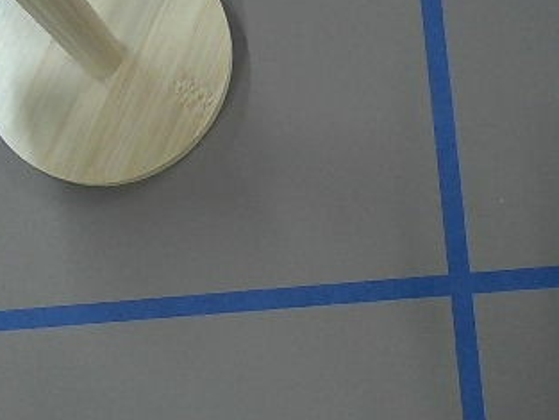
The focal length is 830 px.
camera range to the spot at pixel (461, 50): 15.8 inches
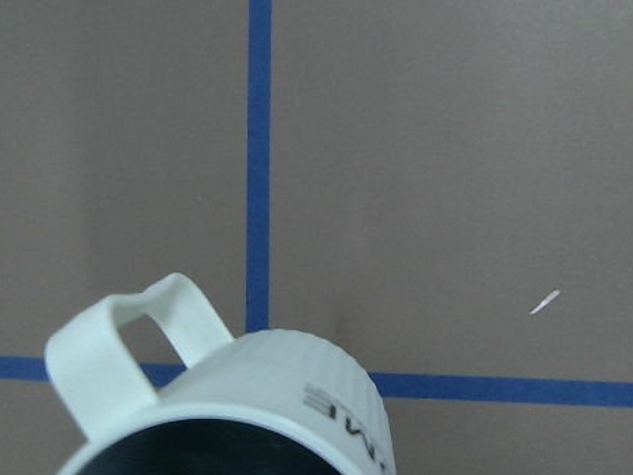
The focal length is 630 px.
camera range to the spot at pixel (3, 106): 11.2 inches
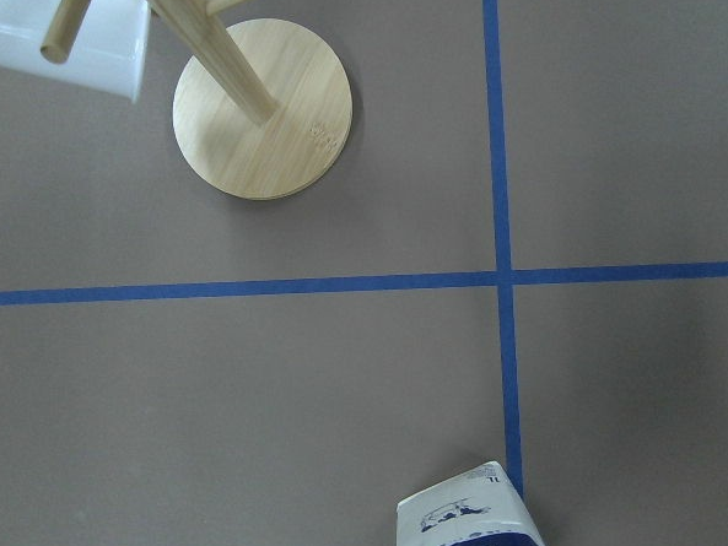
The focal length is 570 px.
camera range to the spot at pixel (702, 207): 14.7 inches
